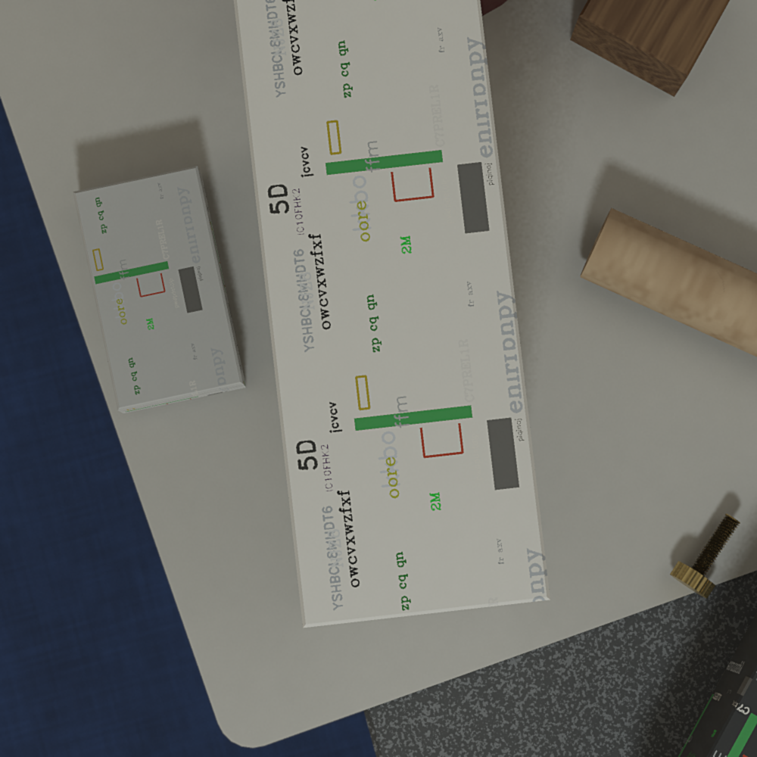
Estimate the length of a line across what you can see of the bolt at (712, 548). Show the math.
True span ≈ 2.8 cm
Endpoints: (687, 587), (733, 518)
Span in pixels = sqrt((733 - 687)^2 + (587 - 518)^2) = 83 px
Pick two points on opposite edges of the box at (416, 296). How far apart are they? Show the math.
True span ≈ 6.0 cm
Endpoints: (268, 314), (512, 286)
Span in pixels = sqrt((512 - 268)^2 + (314 - 286)^2) = 246 px
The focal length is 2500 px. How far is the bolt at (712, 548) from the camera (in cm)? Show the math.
Distance = focal length * true span / span in pixels = 2500 * 2.8 / 83 = 84.3 cm
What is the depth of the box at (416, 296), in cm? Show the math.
Distance = focal length * true span / span in pixels = 2500 * 6.0 / 246 = 61.0 cm
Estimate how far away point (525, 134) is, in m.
0.83
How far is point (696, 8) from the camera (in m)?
0.80
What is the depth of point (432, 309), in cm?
60.8
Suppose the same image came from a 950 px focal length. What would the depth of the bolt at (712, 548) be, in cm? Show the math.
Distance = focal length * true span / span in pixels = 950 * 2.8 / 83 = 32.0 cm
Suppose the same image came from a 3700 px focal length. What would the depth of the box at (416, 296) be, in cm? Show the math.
Distance = focal length * true span / span in pixels = 3700 * 6.0 / 246 = 90.2 cm
